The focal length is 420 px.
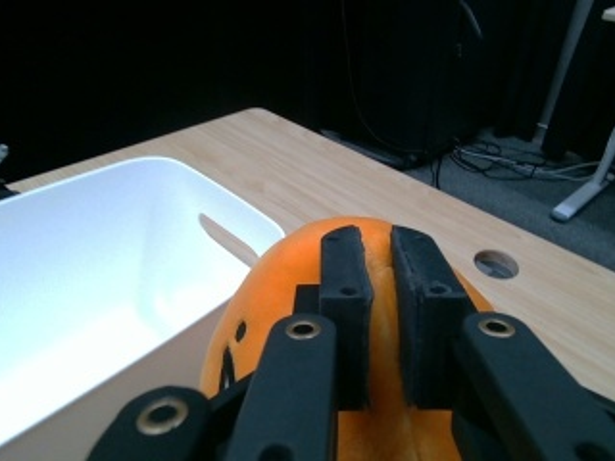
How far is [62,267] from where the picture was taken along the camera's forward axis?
0.344 meters

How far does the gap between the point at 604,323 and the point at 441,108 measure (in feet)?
4.979

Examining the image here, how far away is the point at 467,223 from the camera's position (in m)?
0.519

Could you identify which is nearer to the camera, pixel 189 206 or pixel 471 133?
pixel 189 206

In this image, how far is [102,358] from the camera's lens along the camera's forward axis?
372mm

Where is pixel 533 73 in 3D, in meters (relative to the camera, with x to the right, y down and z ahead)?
(1.133, -0.787, 2.009)

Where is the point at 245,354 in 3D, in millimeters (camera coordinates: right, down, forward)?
(-14, 28, 97)

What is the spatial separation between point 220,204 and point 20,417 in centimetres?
21.9

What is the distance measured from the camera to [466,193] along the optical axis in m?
1.803

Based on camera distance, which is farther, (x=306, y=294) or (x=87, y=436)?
(x=87, y=436)

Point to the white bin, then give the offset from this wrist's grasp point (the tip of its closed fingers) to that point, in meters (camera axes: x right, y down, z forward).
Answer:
[47, 289], offset (-0.221, 0.040, 0.231)

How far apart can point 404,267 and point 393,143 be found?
1842 millimetres

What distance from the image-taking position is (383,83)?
5.588 ft

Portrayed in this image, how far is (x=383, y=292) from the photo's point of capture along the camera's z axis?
0.094 m

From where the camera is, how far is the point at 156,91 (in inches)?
57.76

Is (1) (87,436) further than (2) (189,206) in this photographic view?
No

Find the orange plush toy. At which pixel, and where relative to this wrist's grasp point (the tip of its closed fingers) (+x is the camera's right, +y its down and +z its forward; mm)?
(277, 279), offset (-25, 6, -2)

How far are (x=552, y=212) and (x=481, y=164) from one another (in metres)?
0.456

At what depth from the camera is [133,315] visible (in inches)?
15.75
